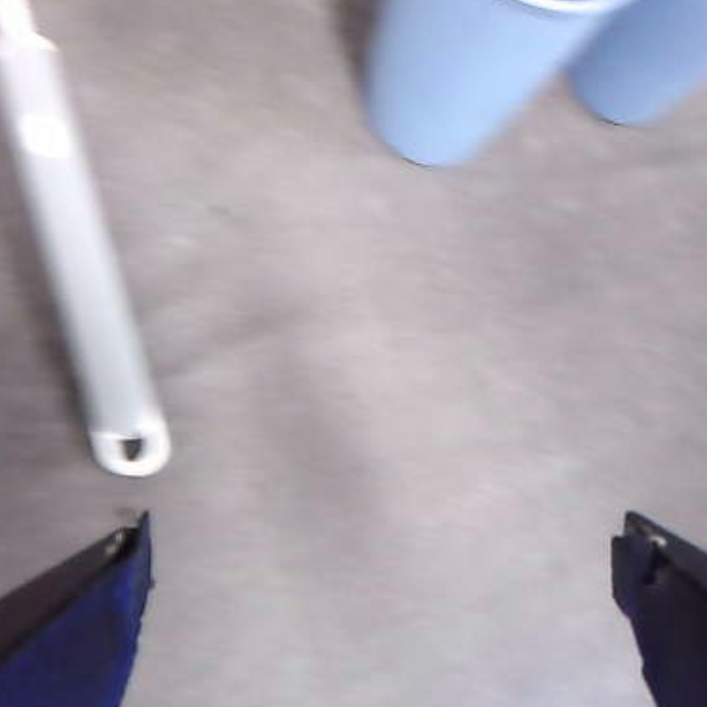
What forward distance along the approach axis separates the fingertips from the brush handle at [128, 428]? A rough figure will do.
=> around 15 centimeters
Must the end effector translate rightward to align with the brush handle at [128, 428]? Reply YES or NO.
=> NO
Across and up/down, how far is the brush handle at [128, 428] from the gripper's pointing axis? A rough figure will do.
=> left: 9 centimeters, then down: 5 centimeters
